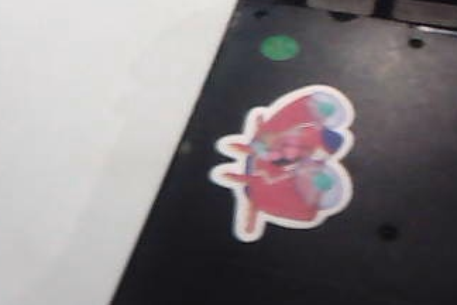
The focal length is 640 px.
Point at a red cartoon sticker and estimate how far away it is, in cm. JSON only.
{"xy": [285, 175], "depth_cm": 15.7}
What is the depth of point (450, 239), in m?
0.147
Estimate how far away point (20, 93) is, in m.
0.206
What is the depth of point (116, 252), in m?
0.174
